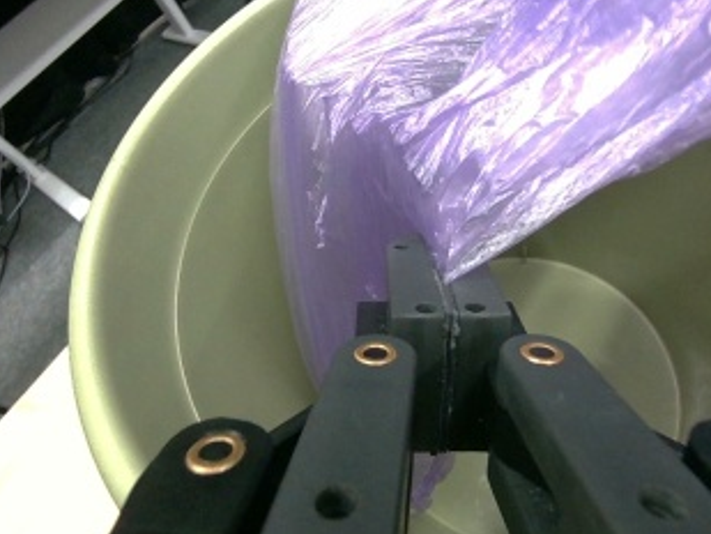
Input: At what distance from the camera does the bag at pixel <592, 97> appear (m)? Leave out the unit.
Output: 0.098
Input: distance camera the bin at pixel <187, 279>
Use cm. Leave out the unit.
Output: 16.6
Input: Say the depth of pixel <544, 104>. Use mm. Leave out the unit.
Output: 101
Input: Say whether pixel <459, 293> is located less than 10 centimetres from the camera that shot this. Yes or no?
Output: yes
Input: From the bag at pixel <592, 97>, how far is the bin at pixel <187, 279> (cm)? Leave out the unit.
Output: 12.9
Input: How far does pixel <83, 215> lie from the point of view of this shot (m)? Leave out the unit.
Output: 1.551
